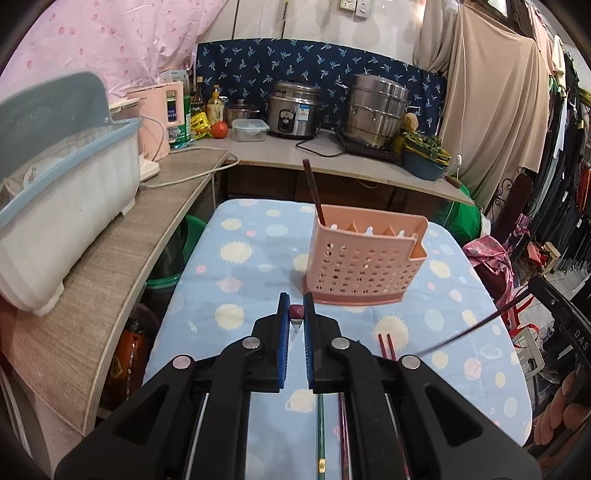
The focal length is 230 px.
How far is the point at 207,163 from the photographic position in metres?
0.593

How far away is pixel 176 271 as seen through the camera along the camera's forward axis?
63.6 centimetres

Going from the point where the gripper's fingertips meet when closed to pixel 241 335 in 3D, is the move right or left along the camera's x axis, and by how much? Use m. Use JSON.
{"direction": "left", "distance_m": 0.078}

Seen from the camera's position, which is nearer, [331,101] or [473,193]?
[331,101]

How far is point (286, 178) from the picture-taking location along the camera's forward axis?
0.884m

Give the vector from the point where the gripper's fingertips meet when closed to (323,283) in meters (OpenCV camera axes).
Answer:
(0.041, 0.032, 0.208)

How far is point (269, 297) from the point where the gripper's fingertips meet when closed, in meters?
0.241

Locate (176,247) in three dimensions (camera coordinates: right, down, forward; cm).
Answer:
(-37.6, 2.6, 64.6)

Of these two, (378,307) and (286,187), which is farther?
(286,187)

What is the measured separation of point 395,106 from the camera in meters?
0.774

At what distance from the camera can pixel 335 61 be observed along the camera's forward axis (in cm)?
92.2

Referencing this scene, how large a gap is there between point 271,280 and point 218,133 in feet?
2.524

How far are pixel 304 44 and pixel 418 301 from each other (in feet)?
4.099

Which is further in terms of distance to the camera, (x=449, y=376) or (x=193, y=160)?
(x=193, y=160)

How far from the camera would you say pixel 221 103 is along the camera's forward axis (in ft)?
3.077

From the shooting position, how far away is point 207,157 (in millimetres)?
632

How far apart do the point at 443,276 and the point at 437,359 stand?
218mm

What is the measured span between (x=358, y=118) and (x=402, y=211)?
467 millimetres

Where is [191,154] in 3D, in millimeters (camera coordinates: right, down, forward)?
(-337, -271, 638)

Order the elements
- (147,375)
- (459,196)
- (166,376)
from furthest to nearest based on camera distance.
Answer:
1. (459,196)
2. (147,375)
3. (166,376)

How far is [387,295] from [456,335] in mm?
168

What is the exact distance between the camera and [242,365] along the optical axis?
0.205ft

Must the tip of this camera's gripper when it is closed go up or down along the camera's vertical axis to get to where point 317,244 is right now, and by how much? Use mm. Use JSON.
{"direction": "up", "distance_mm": 28}

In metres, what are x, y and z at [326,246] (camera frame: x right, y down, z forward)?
(0.040, 0.009, 0.294)

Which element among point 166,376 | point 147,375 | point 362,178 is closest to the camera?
point 166,376

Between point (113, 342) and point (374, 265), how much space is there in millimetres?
368

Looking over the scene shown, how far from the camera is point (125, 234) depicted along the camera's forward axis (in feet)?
1.077
